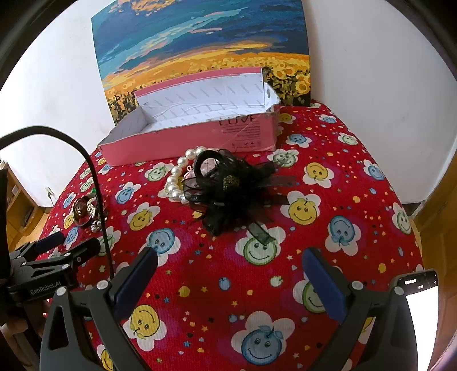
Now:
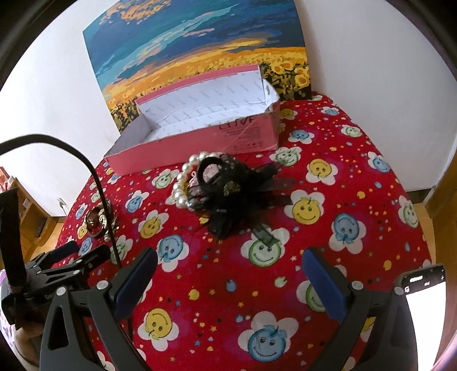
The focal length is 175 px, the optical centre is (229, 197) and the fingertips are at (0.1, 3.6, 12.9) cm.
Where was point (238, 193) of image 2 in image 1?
[237, 188]
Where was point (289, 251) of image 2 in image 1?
[285, 250]
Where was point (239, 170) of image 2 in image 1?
[239, 165]
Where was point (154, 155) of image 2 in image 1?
[150, 146]
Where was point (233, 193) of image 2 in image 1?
[232, 187]
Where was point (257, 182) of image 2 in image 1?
[255, 180]
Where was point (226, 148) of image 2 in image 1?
[224, 145]
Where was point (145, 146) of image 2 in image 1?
[142, 136]
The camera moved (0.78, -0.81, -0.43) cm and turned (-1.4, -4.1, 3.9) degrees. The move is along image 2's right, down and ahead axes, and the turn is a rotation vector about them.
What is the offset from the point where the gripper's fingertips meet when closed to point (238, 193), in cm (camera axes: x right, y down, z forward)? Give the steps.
In image 1: (237, 188)
Lens distortion: small
Without the rotation = (237, 188) rotated by (1.4, 4.1, -3.9) degrees = (249, 183)
Shift in x = 249 - 238 = 11 px
Pixels from centre = 249 - 229 = 20 px
Depth = (focal length · move right - pixels from centre · move ahead) / shift = (175 · 0.78 - 20 · (-0.43)) / 11 = (136.5 - (-8.6)) / 11 = 145.1 / 11 = 13.2 cm
Right of the camera = (x - centre x) · depth / focal length = (238 - 229) · 13.2 / 175 = 0.7 cm
Down from the camera = (y - centre y) · depth / focal length = (193 - 197) · 13.2 / 175 = -0.3 cm
Offset = (right, down, depth) - fingertips = (0.7, -0.3, 13.2) - (0.1, 3.6, 12.9) = (0.6, -3.9, 0.3) cm
Between the fingers? no
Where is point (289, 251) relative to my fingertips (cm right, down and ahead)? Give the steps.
In image 1: (285, 250)
Lens distortion: small
Without the rotation = (285, 250) rotated by (1.4, 4.1, -3.9) degrees = (302, 242)
Shift in x = 302 - 289 = 13 px
Pixels from centre = 302 - 229 = 73 px
Depth = (focal length · move right - pixels from centre · move ahead) / shift = (175 · 0.78 - 73 · (-0.43)) / 13 = (136.5 - (-31.39)) / 13 = 167.89 / 13 = 12.9 cm
Right of the camera ≈ 4.7 cm
Down from the camera ≈ 4.3 cm
Offset = (right, down, depth) - fingertips = (4.7, 4.3, 12.9) - (0.1, 3.6, 12.9) = (4.6, 0.7, 0.0) cm
Between the fingers? maybe
